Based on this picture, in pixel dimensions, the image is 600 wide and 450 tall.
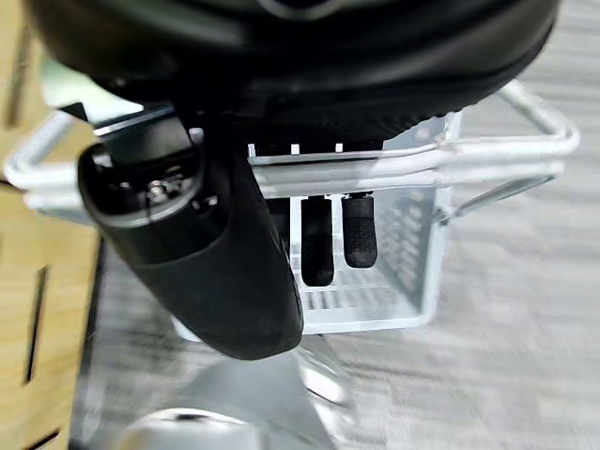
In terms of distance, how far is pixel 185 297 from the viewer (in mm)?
63

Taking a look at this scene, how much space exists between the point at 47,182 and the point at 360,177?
0.13 meters

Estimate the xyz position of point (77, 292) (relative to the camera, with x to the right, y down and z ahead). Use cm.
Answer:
(-43.2, 13.1, 54.5)

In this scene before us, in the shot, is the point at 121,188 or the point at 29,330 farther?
the point at 29,330

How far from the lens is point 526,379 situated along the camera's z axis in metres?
0.57

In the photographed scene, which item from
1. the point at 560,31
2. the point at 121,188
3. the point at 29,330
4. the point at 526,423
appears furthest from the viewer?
the point at 560,31

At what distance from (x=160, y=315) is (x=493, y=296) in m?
0.73

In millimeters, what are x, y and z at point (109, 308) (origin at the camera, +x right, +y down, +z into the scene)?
(-438, 192, 645)

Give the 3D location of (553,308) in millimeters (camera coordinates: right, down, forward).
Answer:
(527, 174, 585)

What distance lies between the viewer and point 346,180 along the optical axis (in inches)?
4.07

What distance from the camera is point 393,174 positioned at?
102 millimetres

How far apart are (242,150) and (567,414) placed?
0.84 metres

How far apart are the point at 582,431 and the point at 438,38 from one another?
2.826 ft

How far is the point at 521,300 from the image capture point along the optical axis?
0.59m

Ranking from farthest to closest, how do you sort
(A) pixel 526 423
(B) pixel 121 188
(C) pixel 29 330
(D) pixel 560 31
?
(D) pixel 560 31 > (A) pixel 526 423 > (C) pixel 29 330 > (B) pixel 121 188

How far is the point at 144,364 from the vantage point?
2.037ft

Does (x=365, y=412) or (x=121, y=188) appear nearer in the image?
(x=121, y=188)

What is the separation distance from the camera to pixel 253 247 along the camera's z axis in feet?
0.21

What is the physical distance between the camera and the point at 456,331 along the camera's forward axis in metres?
0.59

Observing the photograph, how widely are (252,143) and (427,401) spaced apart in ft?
2.25

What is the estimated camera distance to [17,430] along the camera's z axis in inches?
16.71

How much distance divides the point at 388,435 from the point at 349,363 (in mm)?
158
